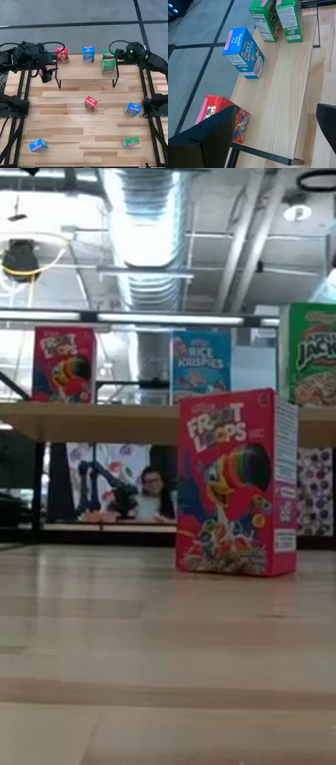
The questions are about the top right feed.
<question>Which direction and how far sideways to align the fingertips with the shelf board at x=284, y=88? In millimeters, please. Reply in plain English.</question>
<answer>The side offset from the fingertips to the shelf board at x=284, y=88 works out to 43 mm to the right.</answer>
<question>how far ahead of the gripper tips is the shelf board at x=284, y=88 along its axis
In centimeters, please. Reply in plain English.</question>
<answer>The remaining forward travel before the fingers are even with the shelf board at x=284, y=88 is 25 cm.</answer>
